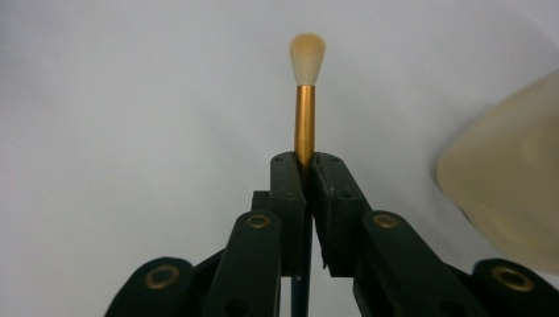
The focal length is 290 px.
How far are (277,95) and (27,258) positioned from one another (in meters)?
0.186

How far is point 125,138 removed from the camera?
18.7 centimetres

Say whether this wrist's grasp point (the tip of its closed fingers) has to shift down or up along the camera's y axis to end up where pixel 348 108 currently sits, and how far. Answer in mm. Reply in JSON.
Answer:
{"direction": "up", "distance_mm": 40}

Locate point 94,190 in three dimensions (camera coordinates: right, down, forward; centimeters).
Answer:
(-11.7, 2.0, 18.1)

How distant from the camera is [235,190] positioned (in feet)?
0.585

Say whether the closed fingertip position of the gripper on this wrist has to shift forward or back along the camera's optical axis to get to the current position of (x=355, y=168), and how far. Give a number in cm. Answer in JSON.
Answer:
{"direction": "forward", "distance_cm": 6.5}

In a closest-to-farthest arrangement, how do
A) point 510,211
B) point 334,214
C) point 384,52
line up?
point 334,214 < point 510,211 < point 384,52

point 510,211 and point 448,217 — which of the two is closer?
point 510,211

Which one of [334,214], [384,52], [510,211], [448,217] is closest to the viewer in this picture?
[334,214]

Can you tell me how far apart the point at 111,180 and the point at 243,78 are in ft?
0.353

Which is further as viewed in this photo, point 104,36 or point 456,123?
point 104,36

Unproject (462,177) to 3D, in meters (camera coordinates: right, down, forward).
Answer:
(0.093, 0.009, 0.143)

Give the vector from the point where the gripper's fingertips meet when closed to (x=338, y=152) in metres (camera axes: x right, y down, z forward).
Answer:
(0.029, -0.012, 0.068)

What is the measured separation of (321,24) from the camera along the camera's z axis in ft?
0.644

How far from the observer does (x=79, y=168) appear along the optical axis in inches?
7.25

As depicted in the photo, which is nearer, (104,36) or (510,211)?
(510,211)

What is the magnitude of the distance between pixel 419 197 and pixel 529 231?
0.184ft

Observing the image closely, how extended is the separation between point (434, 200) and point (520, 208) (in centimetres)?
5.5

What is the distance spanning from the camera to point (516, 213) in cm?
12.1

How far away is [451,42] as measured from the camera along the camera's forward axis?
190 mm

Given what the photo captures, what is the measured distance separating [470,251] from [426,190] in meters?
0.042

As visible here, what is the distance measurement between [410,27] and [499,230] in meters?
0.137

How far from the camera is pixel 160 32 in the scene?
0.655ft

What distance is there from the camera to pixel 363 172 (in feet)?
0.581

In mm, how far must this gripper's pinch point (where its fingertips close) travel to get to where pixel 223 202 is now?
80

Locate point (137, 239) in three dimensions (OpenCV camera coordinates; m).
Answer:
(-0.086, 0.050, 0.175)

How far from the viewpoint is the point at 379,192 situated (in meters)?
0.174
